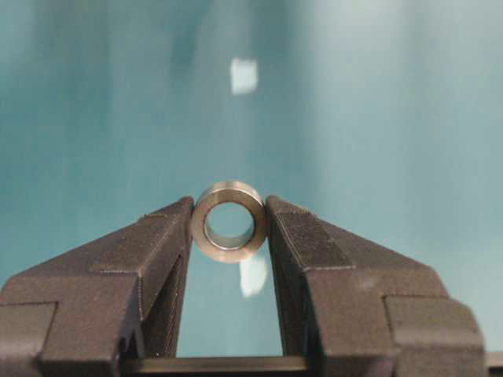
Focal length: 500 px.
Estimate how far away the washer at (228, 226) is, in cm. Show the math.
Real span ≈ 2.6 cm
Edges: (228, 181), (228, 262)
Span in the image = 262 − 181 = 81 px
Distance = focal length × real span / span in the image = 500 × 2.6 / 81 = 16.0 cm
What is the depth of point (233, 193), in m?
0.158
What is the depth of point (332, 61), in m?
0.228
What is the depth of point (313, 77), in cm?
22.8
